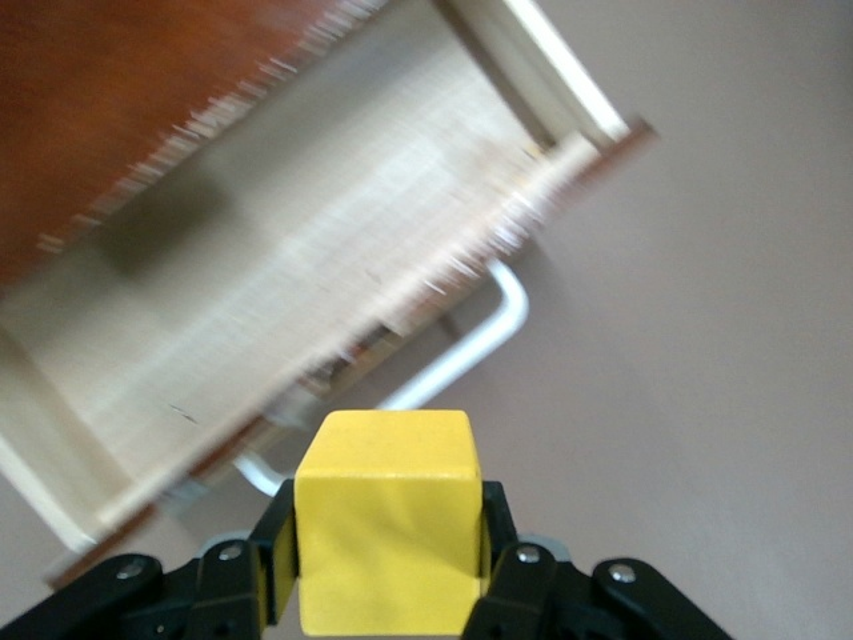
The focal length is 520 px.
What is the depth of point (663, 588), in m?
0.102
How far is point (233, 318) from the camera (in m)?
0.285
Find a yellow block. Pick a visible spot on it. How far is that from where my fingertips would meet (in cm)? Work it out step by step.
Where the fingertips would meet: at (395, 509), depth ≈ 16.4 cm
Yellow block: at (389, 486), depth ≈ 12.9 cm
Forward = object depth − fingertip depth = 12.9 − 16.4 = -3.5 cm
Right of the fingertips ≈ 0.1 cm
Down from the fingertips ≈ -1.9 cm
Distance = √(forward² + right² + down²) = √((-3.5)² + 0.1² + (-1.9)²) = 4.0 cm
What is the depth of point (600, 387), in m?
0.411
